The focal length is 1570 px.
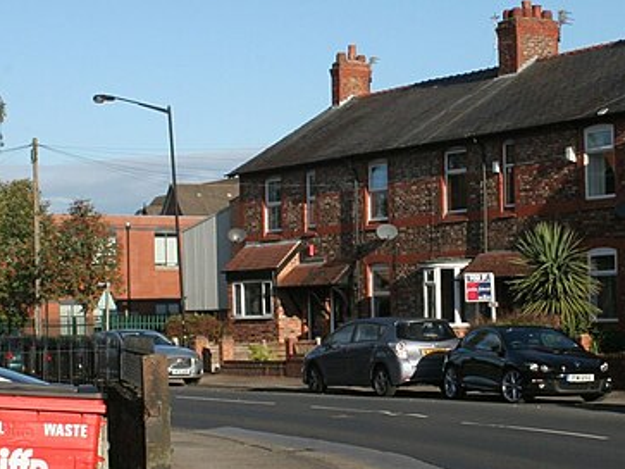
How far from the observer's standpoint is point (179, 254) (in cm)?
5038

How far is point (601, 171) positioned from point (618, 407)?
494 inches

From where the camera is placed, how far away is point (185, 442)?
72.0ft

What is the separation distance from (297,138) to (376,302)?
360 inches

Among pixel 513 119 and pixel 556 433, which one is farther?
pixel 513 119

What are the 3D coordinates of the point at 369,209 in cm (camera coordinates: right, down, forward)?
(175, -77, 4845)

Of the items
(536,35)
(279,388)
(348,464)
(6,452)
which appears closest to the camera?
(6,452)

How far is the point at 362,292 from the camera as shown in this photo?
48.6 meters

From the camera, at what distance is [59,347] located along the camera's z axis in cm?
2390

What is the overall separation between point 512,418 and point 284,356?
73.5 ft

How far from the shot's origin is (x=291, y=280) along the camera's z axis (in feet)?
167

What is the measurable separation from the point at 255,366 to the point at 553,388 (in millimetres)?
18764

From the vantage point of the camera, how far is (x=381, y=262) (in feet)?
157

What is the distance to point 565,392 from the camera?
98.1 feet

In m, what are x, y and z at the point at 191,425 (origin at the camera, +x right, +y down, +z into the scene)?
(-2.01, 3.18, 26.24)

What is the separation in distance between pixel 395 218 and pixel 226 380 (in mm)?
6983

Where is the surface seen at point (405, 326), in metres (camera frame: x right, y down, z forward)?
(2.02, 2.00, 34.14)

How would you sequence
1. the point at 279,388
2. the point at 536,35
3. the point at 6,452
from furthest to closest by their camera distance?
the point at 536,35, the point at 279,388, the point at 6,452

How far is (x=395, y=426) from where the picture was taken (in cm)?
2465

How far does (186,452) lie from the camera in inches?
793

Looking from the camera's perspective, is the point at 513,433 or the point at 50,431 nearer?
the point at 50,431

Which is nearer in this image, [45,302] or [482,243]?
[482,243]

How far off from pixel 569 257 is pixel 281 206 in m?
16.3
